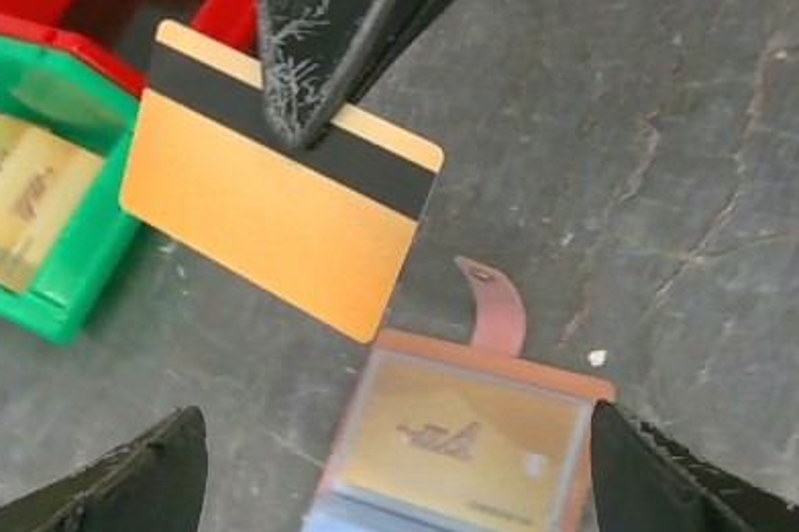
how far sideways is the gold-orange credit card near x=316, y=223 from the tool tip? Left by 0.020 m.
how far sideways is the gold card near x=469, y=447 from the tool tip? Right by 0.027 m.
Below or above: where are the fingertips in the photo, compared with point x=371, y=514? Above.
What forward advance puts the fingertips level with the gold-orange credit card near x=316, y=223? 0.068 m.
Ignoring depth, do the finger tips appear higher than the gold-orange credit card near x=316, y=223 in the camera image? No.
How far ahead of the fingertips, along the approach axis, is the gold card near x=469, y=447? 0.085 m.
